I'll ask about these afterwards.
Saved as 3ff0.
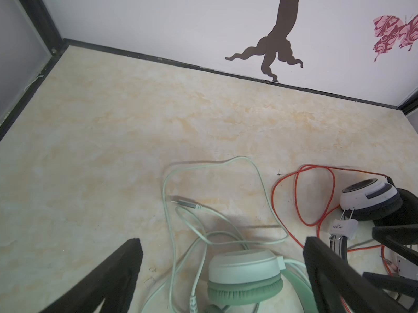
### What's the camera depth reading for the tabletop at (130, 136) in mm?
Approximately 378 mm.

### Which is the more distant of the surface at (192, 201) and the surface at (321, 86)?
The surface at (321, 86).

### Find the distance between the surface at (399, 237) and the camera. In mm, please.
Approximately 222 mm.

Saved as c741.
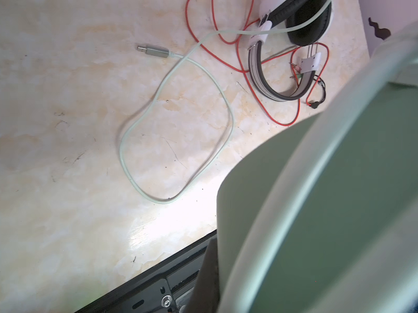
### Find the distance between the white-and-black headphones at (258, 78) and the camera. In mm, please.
Approximately 331 mm.

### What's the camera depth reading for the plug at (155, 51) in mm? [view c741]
Approximately 285 mm.

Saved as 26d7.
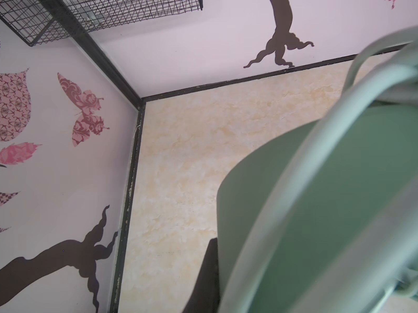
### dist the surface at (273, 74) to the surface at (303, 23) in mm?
Approximately 168 mm.

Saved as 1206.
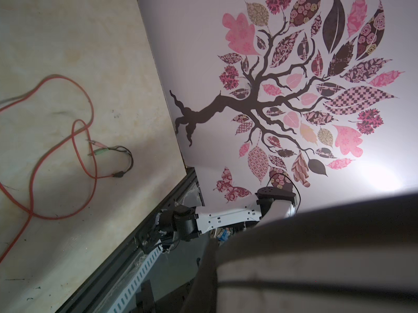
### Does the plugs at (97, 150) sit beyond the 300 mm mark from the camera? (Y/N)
Y.

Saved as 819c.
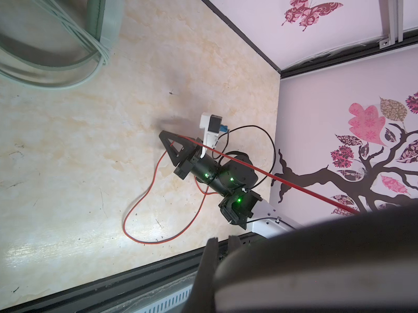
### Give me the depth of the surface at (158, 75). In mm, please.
Approximately 442 mm.

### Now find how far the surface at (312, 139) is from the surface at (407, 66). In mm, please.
Approximately 377 mm.

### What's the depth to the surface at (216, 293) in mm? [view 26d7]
Approximately 62 mm.

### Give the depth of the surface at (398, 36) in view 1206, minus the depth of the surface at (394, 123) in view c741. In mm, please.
436 mm.

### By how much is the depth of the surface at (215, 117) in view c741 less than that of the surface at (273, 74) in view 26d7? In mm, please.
319 mm.

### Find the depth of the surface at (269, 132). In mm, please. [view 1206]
Approximately 703 mm.

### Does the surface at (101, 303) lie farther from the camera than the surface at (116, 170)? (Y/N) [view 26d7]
N.

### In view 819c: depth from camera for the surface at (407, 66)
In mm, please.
Approximately 548 mm.

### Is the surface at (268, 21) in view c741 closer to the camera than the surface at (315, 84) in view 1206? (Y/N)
Y.

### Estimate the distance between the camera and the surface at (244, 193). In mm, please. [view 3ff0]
Approximately 361 mm.

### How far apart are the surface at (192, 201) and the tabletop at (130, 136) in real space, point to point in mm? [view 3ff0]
Approximately 184 mm.

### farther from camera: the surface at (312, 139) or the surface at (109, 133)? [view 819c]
The surface at (312, 139).

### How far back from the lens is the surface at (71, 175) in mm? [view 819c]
Approximately 349 mm.

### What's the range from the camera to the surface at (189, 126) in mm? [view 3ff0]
Approximately 414 mm.

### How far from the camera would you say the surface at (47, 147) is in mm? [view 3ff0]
Approximately 341 mm.

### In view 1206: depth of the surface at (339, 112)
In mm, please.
Approximately 601 mm.

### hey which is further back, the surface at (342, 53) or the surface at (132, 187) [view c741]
The surface at (342, 53).

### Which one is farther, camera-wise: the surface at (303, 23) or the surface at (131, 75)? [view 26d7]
The surface at (131, 75).

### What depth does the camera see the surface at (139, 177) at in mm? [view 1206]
Approximately 556 mm.

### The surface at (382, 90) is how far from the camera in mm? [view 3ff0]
Approximately 594 mm.

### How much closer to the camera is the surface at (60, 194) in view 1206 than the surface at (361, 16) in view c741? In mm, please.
139 mm.

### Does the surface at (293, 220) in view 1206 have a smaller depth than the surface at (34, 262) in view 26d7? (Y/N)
Y.

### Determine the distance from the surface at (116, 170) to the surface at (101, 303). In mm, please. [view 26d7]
Approximately 346 mm.

